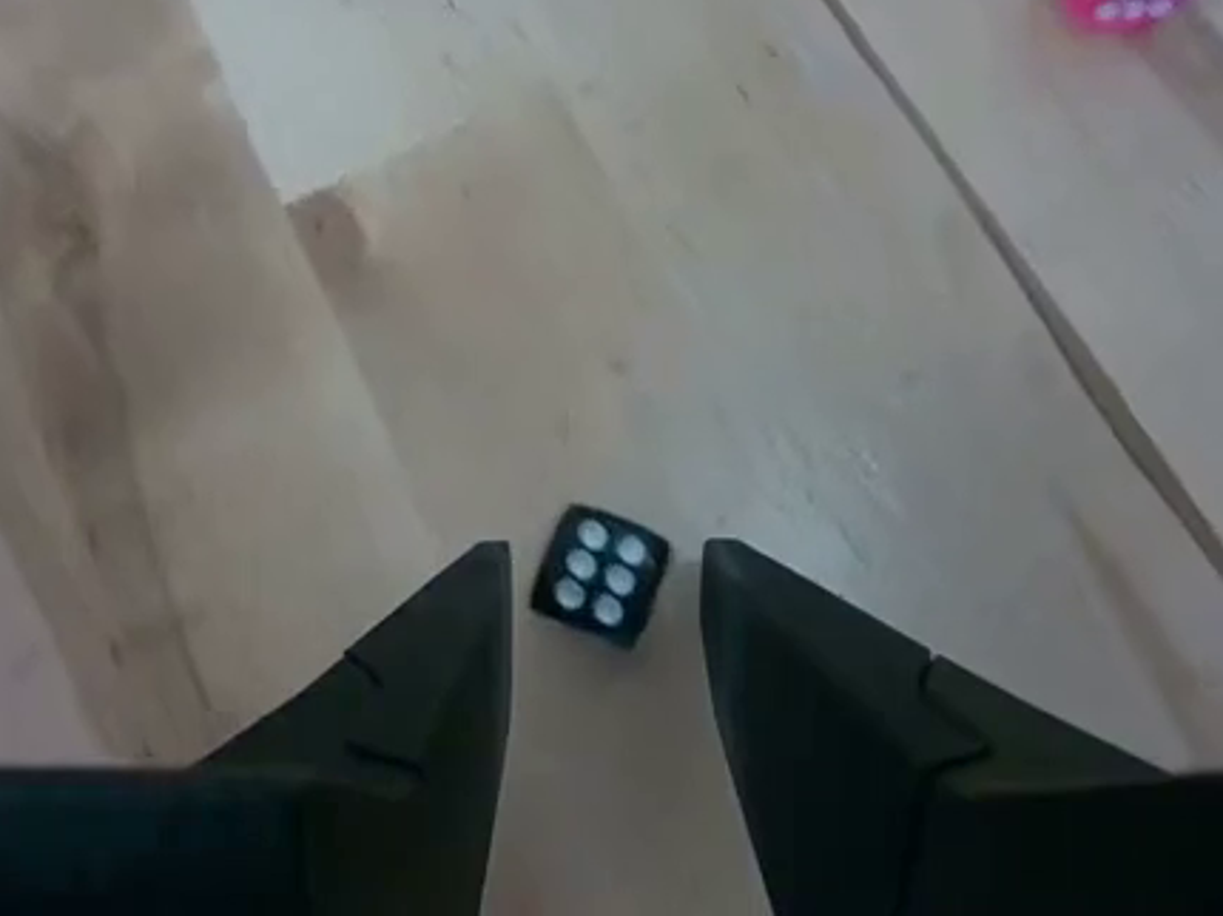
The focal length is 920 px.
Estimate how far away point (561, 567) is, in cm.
10.6
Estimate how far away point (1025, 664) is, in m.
0.109
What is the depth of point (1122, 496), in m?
0.113
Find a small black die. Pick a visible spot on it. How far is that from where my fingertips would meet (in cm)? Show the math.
Where the fingertips would meet: pixel (613, 574), depth ≈ 11.0 cm
Small black die: pixel (607, 556), depth ≈ 10.6 cm
Ahead = object depth - fingertip depth = 10.6 - 11.0 = -0.4 cm
Right of the fingertips ≈ -0.1 cm
Down from the fingertips ≈ -0.3 cm
Distance = √(ahead² + right² + down²) = √((-0.4)² + (-0.1)² + (-0.3)²) = 0.5 cm
